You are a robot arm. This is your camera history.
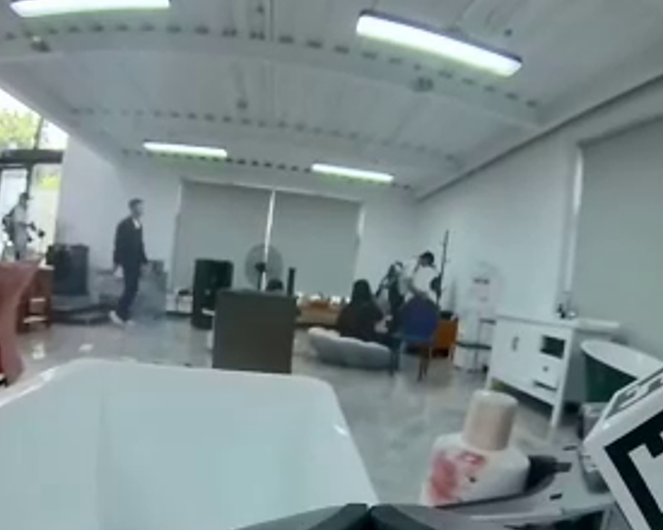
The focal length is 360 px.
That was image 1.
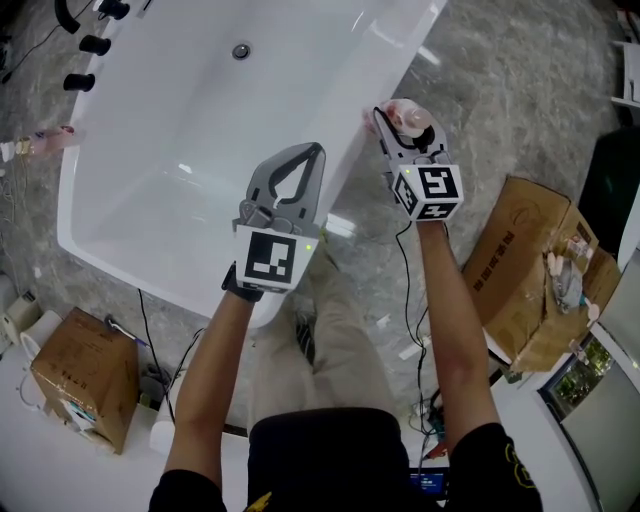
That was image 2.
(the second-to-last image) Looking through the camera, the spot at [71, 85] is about 3.7 metres away.
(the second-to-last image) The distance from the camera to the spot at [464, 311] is 4.4 metres.
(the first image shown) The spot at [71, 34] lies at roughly 2.7 metres from the camera.
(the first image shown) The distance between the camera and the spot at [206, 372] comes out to 1.0 metres.
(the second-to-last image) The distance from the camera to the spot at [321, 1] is 2.5 metres.
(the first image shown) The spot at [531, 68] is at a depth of 2.8 metres.
